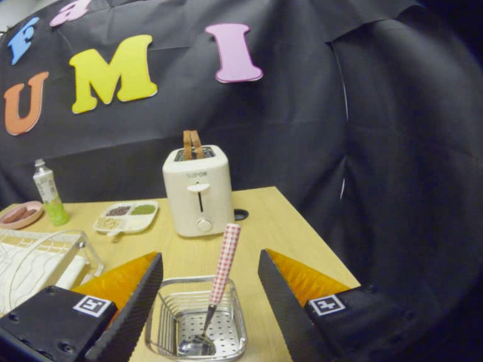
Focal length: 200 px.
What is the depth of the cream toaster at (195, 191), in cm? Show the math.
Actual size ≈ 11.5 cm
Opposite edges: (167, 195), (230, 187)
Size in pixels = √((230 - 167)² + (195 - 187)²) = 64 px
Depth = focal length × actual size / size in pixels = 200 × 11.5 / 64 = 35.9 cm
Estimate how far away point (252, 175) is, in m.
0.705
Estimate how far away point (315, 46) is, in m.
0.545
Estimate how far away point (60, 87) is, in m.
0.555
